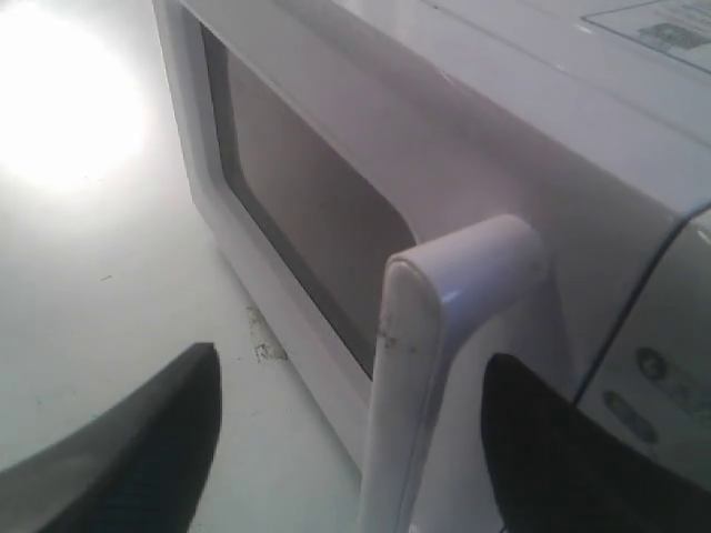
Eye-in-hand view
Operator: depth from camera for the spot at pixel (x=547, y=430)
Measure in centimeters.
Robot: About 8.6 centimeters
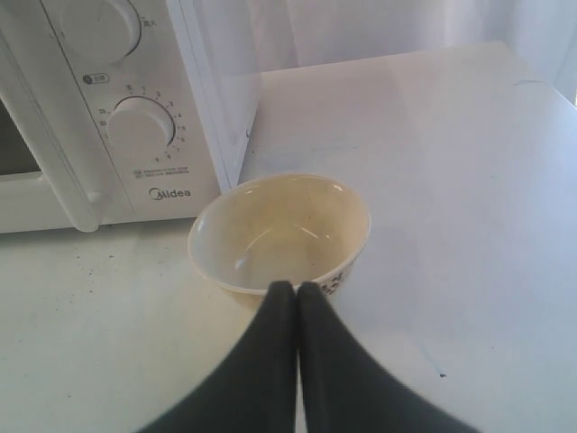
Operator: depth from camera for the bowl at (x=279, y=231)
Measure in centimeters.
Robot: About 38.0 centimeters
